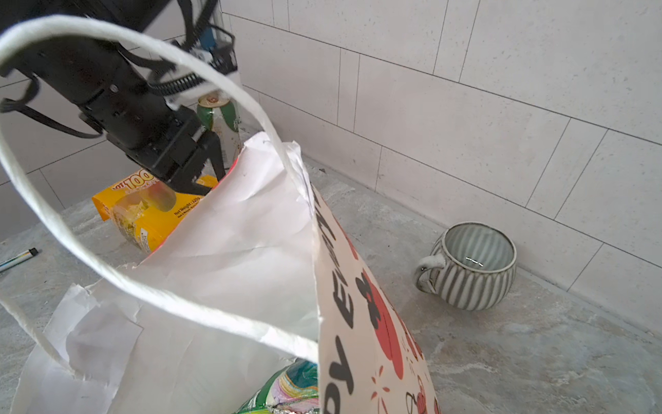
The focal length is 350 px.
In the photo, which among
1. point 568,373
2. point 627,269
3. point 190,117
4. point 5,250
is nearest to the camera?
point 190,117

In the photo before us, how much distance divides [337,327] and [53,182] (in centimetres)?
71.1

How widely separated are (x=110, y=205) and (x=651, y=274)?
708mm

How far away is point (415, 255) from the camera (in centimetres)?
51.2

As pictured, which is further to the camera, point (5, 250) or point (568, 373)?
point (5, 250)

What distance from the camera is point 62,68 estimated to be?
0.282 m

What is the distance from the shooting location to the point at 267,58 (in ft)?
2.273

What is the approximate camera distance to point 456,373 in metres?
0.381

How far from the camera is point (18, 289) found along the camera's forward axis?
17.90 inches

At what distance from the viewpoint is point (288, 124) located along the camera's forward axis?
0.736 m

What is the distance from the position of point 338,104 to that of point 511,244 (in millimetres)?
356

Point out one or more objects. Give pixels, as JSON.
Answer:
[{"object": "cord handle", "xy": [51, 23]}]

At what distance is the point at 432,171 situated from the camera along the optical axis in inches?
22.03

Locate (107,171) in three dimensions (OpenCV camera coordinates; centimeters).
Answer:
(-43.5, -6.2, 67.4)

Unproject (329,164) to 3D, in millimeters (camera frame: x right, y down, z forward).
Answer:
(-5, -74, 708)

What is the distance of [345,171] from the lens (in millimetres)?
688

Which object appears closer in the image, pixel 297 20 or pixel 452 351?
pixel 452 351

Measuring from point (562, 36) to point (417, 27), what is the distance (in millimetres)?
167
